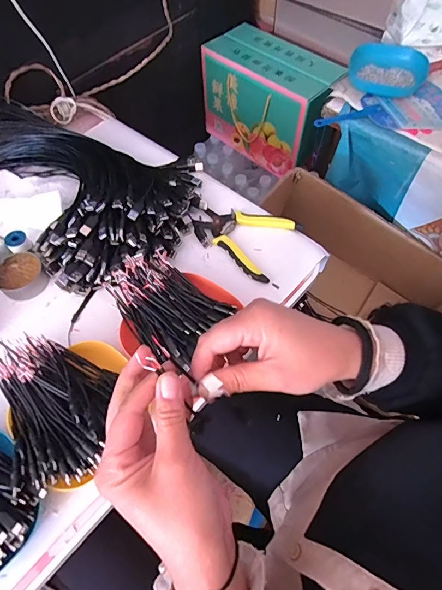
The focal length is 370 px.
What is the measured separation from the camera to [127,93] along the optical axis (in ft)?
3.124

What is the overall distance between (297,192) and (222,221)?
30.6cm

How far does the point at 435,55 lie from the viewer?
0.713 m

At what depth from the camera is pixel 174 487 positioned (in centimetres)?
22.7

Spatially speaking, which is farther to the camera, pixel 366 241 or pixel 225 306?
pixel 366 241

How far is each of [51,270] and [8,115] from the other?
30.0 centimetres

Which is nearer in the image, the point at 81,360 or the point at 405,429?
the point at 405,429

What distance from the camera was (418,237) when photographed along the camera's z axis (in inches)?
28.69

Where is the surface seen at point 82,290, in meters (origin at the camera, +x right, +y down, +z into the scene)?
(-0.187, -0.006, 0.506)

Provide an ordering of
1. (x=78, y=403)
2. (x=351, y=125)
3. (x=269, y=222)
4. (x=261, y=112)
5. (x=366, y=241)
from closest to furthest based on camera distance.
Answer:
(x=78, y=403)
(x=269, y=222)
(x=351, y=125)
(x=366, y=241)
(x=261, y=112)

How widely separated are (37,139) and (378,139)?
0.574 meters

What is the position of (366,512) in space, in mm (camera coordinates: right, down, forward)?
(105, 156, 269)

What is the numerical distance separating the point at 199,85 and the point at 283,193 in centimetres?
41.7

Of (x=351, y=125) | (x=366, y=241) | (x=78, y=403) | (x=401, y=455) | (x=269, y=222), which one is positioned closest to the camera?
(x=401, y=455)

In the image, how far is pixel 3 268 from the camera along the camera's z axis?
51.5 centimetres

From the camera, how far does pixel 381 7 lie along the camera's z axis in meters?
0.735

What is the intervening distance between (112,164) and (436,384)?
53.5 centimetres

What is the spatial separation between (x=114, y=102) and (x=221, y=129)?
0.948ft

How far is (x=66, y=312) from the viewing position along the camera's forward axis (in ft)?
1.646

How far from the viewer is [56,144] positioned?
24.08 inches

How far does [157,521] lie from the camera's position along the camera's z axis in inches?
8.89

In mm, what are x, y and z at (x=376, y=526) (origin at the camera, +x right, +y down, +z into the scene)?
(107, 159, 257)

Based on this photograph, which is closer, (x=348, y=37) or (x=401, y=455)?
(x=401, y=455)
